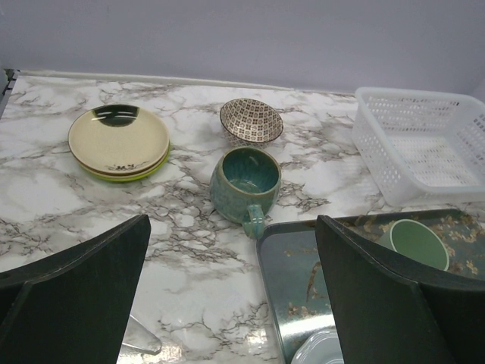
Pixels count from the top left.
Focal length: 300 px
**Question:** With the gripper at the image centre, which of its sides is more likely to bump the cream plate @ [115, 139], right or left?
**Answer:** Left.

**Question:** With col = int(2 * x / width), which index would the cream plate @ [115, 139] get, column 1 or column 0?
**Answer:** Column 0.

